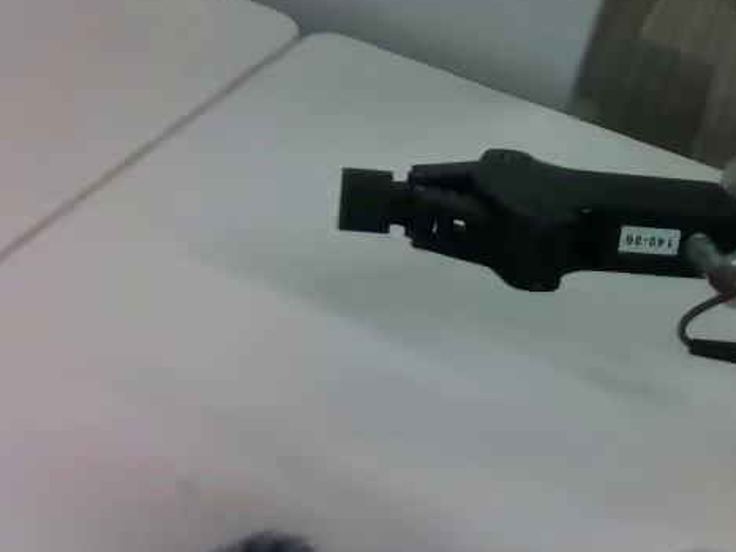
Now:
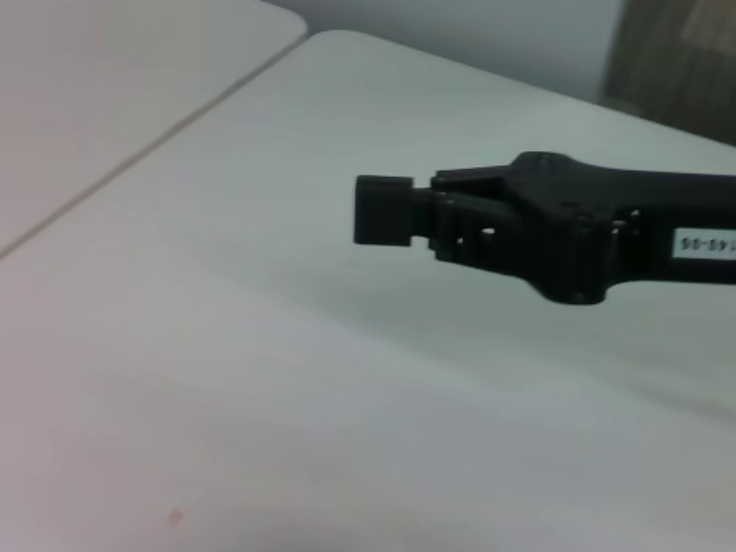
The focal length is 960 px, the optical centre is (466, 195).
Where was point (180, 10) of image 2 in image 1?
[177, 7]
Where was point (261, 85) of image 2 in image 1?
[253, 83]
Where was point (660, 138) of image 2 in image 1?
[613, 145]
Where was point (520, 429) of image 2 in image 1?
[481, 398]
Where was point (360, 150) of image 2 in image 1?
[344, 147]
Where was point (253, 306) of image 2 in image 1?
[250, 285]
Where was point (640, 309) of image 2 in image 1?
[588, 299]
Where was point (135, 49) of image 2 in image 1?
[136, 44]
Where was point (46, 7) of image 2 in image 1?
[52, 0]
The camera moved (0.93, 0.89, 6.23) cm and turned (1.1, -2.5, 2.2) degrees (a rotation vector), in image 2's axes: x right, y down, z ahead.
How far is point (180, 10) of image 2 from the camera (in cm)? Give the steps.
Match in image 1: (177, 7)
Lens distortion: small
With the camera's turn undone = (177, 7) rotated by (-1.1, 2.5, -2.2) degrees = (217, 38)
Shift in x = 217 − 180 = 37 px
Pixels from centre = 217 − 466 = -249 px
Depth = (focal length × move right − pixels from centre × move ahead) ÷ shift = (960 × 0.93 − (-249) × 6.23) ÷ 37 = (892.8 − (-1551.27)) ÷ 37 = 2444.07 ÷ 37 = 66.1 cm
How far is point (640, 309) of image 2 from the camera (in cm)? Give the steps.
Match in image 1: (588, 299)
Lens distortion: small
With the camera's turn undone = (588, 299) rotated by (-1.1, 2.5, -2.2) degrees = (635, 313)
Shift in x = 635 − 640 = -5 px, too small to triangulate
Depth by eye ≈ 46.8 cm
